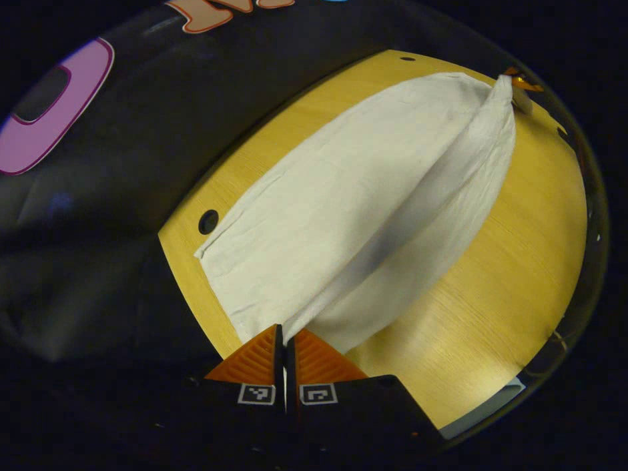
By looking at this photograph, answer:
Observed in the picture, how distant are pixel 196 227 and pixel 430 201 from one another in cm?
38.5

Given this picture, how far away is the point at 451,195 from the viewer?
0.208 meters

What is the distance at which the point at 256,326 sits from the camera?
9.17 inches

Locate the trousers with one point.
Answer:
(368, 195)

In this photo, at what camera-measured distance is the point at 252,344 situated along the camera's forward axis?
0.349ft

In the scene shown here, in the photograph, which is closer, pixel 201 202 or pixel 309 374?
pixel 309 374

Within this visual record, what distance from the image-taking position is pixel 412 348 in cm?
18.8

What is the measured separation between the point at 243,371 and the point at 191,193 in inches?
17.74

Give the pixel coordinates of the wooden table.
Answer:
(494,295)

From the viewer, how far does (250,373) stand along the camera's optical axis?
77 millimetres

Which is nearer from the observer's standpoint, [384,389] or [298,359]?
[384,389]

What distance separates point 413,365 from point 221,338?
26.0cm

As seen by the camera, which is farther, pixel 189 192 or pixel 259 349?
pixel 189 192

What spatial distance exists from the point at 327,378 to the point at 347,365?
15 mm

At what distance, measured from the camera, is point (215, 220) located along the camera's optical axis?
0.347 m

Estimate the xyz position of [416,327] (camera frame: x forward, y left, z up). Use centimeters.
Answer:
(19.5, -11.7, -11.3)

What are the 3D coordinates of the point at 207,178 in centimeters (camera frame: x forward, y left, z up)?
(40.6, 22.8, 14.3)

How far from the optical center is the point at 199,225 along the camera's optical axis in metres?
0.359

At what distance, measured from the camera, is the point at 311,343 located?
0.112 metres
